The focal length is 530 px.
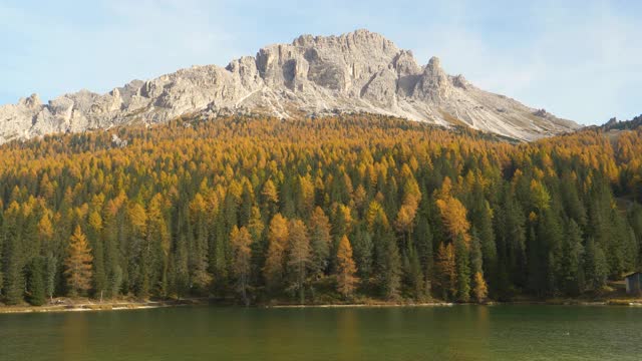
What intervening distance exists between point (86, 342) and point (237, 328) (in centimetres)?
1699

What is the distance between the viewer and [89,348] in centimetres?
4625

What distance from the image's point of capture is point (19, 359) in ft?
134

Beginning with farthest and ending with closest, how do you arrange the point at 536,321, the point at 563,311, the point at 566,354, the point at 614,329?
the point at 563,311
the point at 536,321
the point at 614,329
the point at 566,354

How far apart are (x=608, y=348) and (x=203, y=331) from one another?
39677 millimetres

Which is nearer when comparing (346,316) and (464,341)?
(464,341)

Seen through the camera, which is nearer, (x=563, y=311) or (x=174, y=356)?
(x=174, y=356)

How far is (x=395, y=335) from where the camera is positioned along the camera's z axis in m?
53.3

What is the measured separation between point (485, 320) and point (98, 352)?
45.6 metres

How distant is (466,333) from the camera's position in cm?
5409

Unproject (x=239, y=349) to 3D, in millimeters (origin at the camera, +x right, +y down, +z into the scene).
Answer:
(-6917, 14301, 44969)

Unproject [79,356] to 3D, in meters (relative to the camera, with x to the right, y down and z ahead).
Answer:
(-18.96, 13.84, 41.78)

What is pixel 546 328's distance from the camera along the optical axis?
191 feet

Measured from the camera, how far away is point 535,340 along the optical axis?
162 feet

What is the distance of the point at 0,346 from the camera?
48.5 metres

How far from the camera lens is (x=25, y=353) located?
43.8m

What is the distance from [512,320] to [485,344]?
22.5 meters

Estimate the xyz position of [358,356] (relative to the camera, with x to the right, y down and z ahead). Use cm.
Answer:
(288, 1350, 4075)

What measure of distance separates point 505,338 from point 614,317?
26409mm

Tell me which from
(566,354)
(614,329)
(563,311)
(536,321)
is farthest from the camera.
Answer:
(563,311)

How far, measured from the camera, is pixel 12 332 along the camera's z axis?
5953 centimetres

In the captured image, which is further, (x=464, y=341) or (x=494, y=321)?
(x=494, y=321)

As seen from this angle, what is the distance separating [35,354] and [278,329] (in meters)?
25.2
